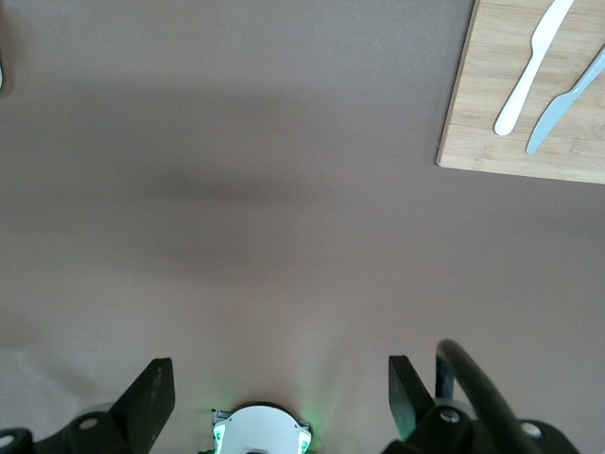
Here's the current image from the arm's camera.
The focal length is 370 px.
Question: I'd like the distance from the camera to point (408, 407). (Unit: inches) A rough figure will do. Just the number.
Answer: 5

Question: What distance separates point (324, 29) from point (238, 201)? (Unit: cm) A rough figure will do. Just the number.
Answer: 25

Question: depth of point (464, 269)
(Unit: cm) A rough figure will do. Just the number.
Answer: 55

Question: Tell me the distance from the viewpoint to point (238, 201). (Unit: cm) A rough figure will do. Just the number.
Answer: 52

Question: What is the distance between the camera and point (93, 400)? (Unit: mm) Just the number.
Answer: 695

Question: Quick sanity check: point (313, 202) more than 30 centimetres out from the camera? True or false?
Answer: True.

